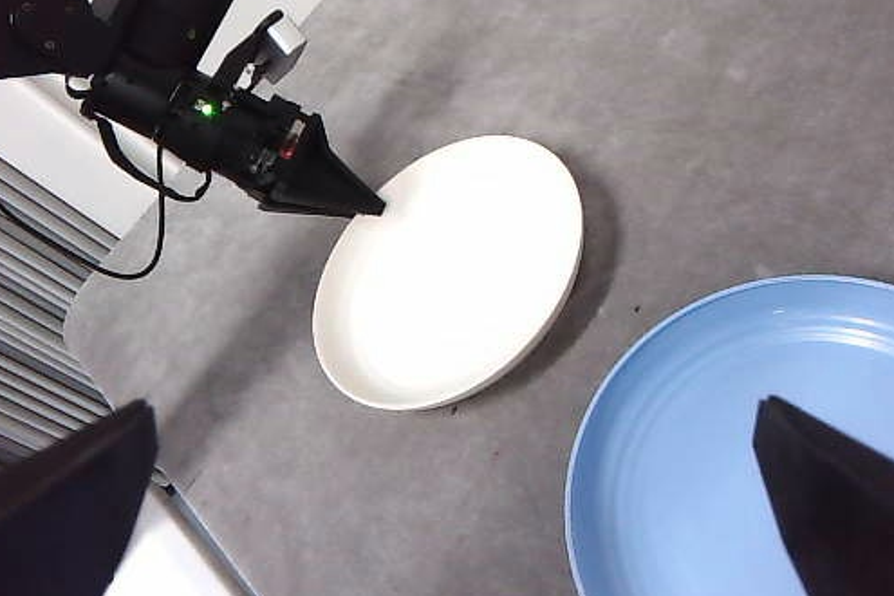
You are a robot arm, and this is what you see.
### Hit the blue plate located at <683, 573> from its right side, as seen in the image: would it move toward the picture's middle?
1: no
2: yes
2

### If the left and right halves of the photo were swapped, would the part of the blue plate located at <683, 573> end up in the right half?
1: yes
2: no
2

